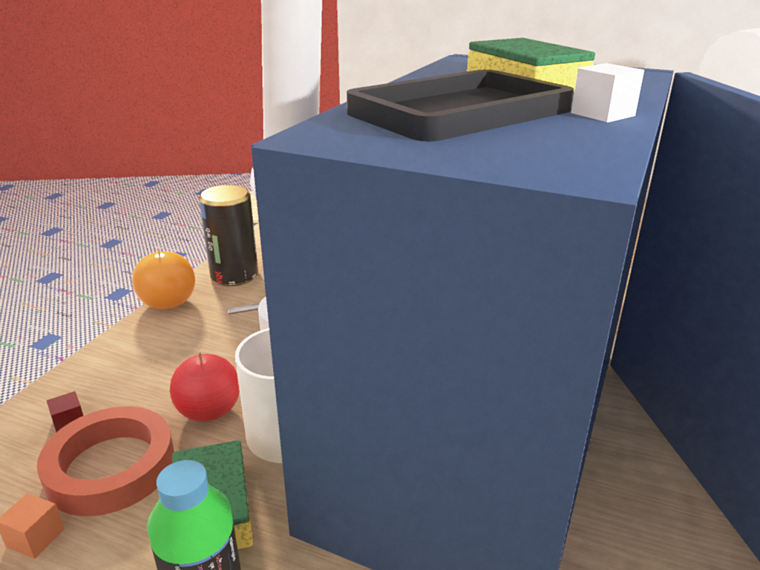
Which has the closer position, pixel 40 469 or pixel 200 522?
pixel 200 522

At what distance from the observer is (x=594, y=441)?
1.934ft

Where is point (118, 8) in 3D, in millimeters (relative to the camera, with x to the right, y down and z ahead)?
(-1431, -1512, 3439)

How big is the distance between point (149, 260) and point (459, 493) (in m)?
0.522

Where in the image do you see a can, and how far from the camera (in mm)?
(229, 234), 808 mm

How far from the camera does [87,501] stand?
505 millimetres

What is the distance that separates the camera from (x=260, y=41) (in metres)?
3.598

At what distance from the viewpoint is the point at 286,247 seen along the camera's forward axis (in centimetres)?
36.6

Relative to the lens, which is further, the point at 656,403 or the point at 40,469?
the point at 656,403

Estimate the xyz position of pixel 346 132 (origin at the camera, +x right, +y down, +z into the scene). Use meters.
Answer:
(-0.020, -0.090, 0.373)

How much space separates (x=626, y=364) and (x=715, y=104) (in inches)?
10.94

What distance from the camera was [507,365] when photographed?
1.106 feet

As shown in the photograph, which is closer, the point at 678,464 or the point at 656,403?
the point at 678,464

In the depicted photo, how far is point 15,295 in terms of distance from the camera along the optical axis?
2621 mm

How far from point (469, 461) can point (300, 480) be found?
14.2 centimetres

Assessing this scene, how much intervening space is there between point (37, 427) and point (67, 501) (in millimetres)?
130

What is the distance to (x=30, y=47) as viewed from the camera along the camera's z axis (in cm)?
348.5

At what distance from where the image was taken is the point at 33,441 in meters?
0.588
